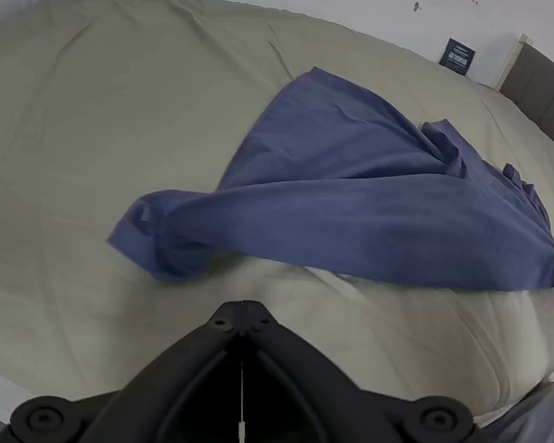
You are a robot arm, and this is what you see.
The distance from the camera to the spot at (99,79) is 325 mm.
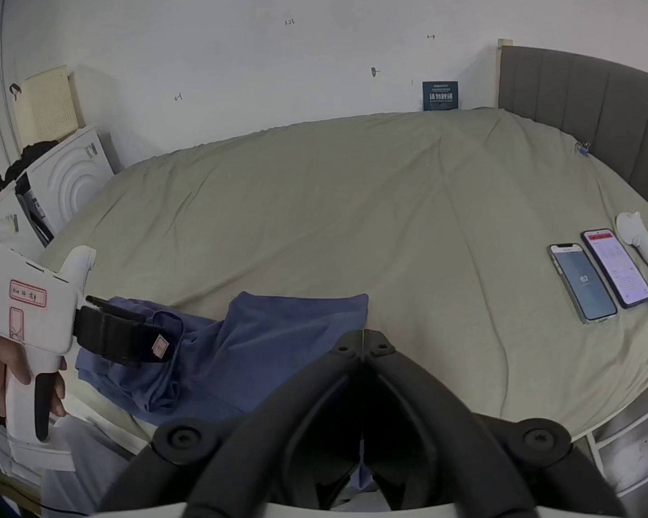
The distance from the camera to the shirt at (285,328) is 294 mm.
